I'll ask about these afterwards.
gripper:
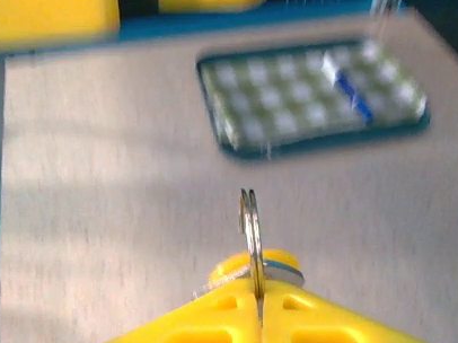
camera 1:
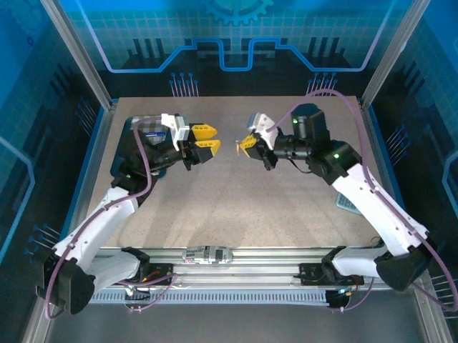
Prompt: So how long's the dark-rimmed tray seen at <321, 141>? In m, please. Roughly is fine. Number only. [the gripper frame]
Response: 0.31

